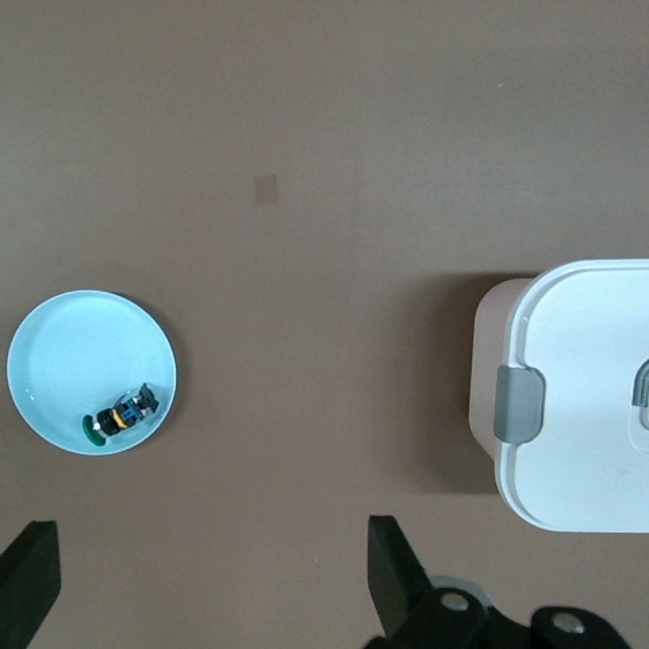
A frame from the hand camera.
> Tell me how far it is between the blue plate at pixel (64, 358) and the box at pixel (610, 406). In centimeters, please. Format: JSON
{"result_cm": 53}
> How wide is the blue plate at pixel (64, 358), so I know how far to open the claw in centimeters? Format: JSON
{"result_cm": 18}
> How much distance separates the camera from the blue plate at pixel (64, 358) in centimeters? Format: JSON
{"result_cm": 57}
